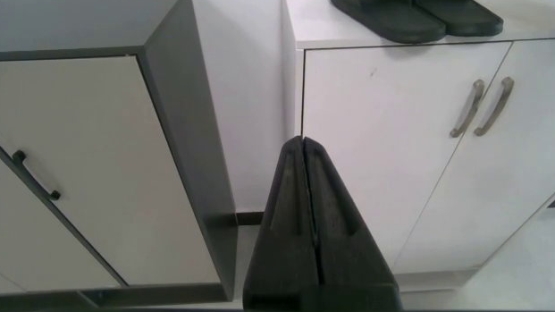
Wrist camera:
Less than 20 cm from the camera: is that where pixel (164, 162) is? no
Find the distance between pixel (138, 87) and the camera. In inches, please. 13.1 in
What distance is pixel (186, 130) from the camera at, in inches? 17.5 in
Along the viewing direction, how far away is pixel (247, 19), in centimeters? 54.3 cm
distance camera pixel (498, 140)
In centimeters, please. 42.3 cm
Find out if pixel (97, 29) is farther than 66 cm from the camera no
